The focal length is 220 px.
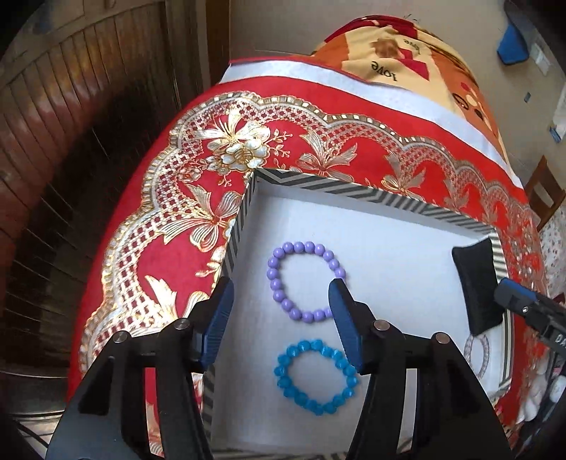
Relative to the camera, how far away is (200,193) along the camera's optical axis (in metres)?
0.21

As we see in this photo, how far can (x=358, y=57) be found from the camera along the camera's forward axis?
26.7 centimetres

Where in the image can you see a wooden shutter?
(53, 124)

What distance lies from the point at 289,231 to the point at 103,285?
0.613ft

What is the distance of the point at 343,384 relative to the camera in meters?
0.13

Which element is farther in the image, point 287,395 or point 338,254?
point 338,254

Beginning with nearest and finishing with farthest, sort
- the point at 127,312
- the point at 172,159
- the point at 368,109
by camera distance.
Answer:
the point at 127,312 < the point at 172,159 < the point at 368,109

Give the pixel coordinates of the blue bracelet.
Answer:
(316, 375)

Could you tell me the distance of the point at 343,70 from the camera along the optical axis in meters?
0.26

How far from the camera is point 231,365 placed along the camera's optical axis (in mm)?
134

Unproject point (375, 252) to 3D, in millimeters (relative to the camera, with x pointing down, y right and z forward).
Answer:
(19, 90, 192)

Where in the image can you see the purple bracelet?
(304,281)

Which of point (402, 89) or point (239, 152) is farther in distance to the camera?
point (402, 89)

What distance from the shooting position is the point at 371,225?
0.676 ft

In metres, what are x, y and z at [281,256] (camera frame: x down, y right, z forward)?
(0.019, 0.001, 0.176)

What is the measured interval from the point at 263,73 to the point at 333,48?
203mm

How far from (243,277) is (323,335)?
77mm

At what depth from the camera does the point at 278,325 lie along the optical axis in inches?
6.06

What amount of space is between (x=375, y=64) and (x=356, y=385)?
43.0cm

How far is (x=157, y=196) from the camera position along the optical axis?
0.20 m
